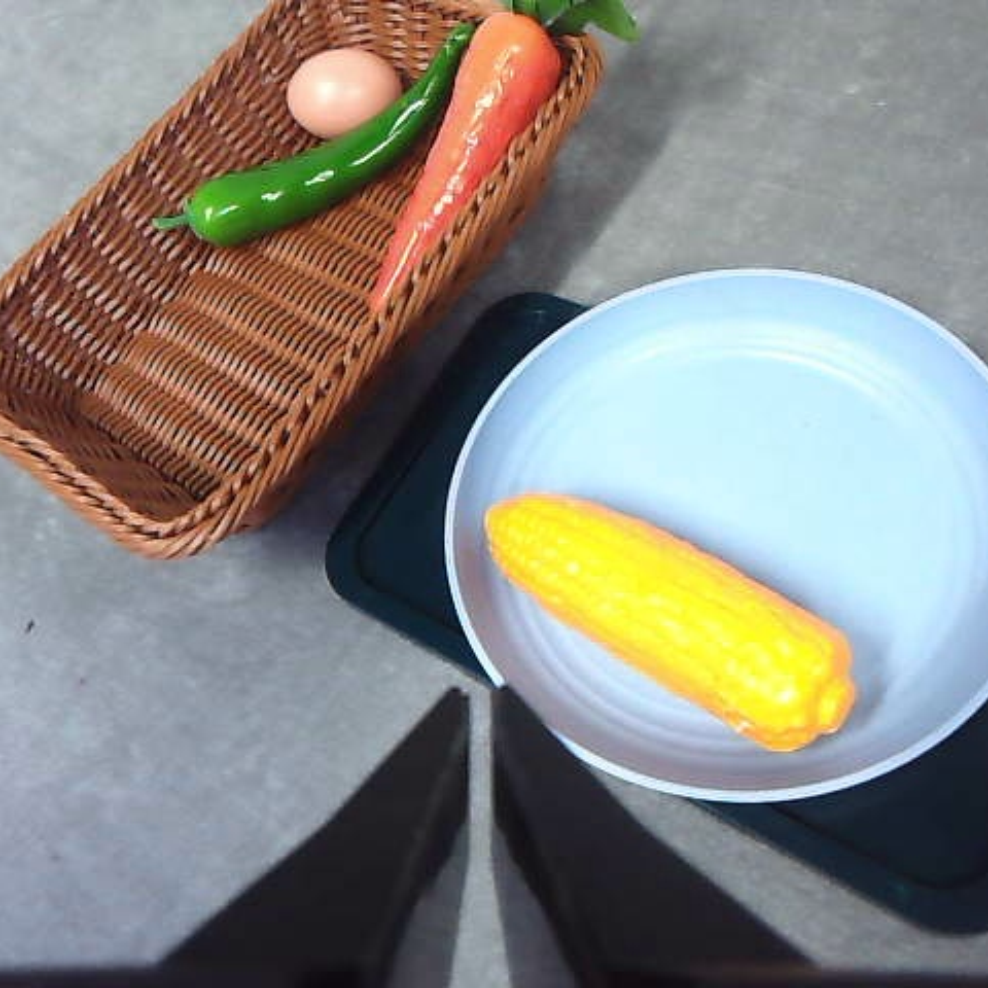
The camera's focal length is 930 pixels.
the on-screen vertical direction for getting the black tray near (945, 838) to the squarish brown woven wicker basket near (167, 375) is up
The depth of the squarish brown woven wicker basket near (167, 375) relative to the corn, from the camera's perspective: farther.
In this picture, the corn is positioned, with respect to the black tray near (945, 838), to the left.
Pushing the black tray near (945, 838) to the glossy green pepper moves it, in depth from the camera, farther
Left/right direction to push the corn to the glossy green pepper: left.
